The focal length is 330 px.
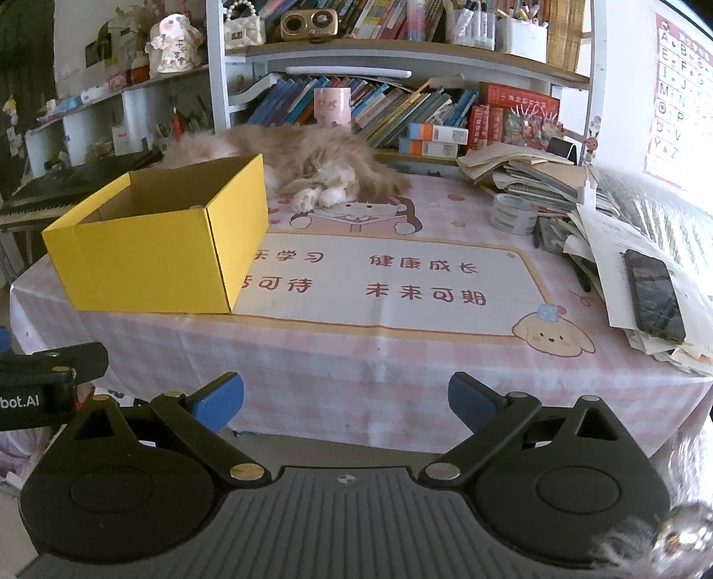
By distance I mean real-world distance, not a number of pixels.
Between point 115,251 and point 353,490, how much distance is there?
0.34 meters

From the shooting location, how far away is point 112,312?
33.8cm

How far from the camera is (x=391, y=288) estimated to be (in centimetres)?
37.7

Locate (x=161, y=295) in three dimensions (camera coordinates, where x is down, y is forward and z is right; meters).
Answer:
(-0.001, 0.322, -0.198)

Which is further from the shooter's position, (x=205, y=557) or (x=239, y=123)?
(x=239, y=123)

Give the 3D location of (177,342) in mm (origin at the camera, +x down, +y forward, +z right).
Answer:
(50, 331, -183)

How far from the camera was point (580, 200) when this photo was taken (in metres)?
0.49

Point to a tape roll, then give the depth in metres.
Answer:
[512,214], 0.488 metres

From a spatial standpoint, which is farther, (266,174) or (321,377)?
(266,174)

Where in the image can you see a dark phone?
(655,293)

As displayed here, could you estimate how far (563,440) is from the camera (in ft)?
0.19

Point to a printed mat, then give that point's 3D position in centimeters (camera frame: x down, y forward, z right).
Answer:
(392, 280), at (-1.9, 39.0, 5.6)

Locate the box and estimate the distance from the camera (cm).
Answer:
(151, 263), 29.6 cm

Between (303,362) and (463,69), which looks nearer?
(303,362)

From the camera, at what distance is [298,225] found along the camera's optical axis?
0.51 meters

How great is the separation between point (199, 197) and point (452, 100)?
684 mm

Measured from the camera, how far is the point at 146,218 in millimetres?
265

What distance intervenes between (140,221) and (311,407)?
0.860ft

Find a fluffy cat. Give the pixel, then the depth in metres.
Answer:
(311,161), 0.597 metres

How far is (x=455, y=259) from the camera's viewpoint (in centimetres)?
43.2

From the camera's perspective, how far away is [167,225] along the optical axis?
271 mm

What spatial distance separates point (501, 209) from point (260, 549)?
1.859ft
